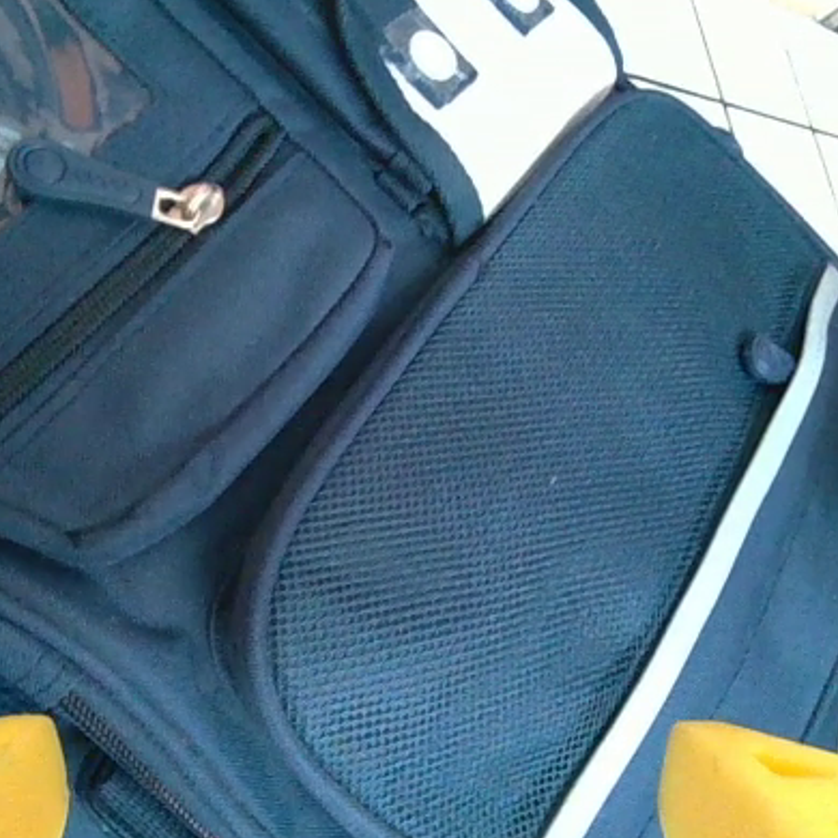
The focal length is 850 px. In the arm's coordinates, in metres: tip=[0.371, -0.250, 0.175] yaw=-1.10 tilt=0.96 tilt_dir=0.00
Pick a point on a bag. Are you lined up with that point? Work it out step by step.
Bag: pixel (250, 368)
Going straight down, the gripper lands at: (164, 761)
Error right in the image ≈ 0.009 m
Error up in the image ≈ 0.074 m
Image right, in the arm's axes = (cos(yaw), sin(yaw)) = (cos(-1.10), sin(-1.10)) = (0.454, -0.891)
Image up, in the arm's axes = (-sin(yaw), cos(yaw)) = (0.891, 0.454)
Move = error right × image right + error up × image up = 0.009 × (0.454, -0.891) + 0.074 × (0.891, 0.454) = (0.070, 0.026) m
Goal = tip + move = (0.371, -0.250) + (0.070, 0.026) = (0.441, -0.224) m
Length of the move = √(0.070² + 0.026²) = 0.075 m
Lined up (within 0.02 m)? 0.075 ≥ 0.02, so no
